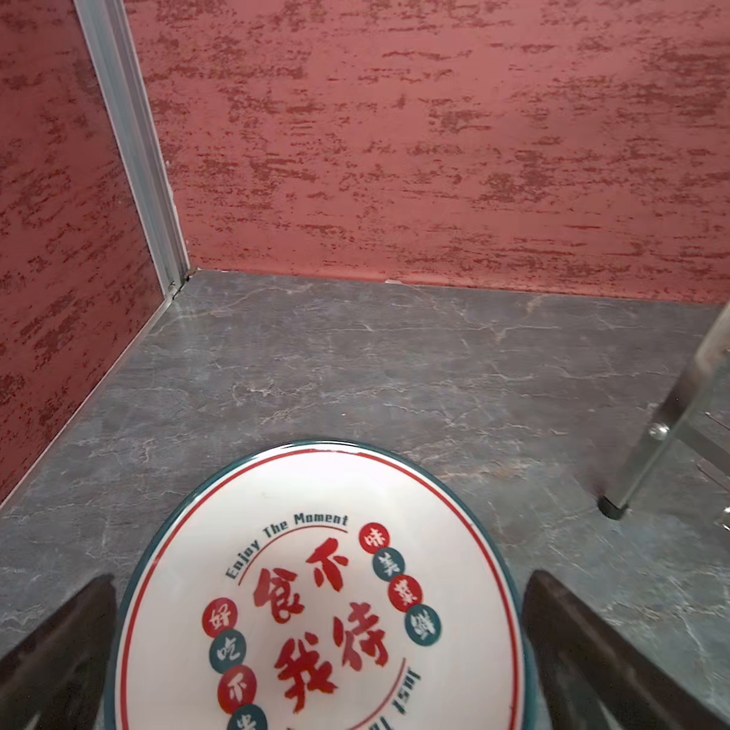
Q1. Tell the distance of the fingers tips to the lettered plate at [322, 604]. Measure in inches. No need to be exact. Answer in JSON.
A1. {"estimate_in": 6}

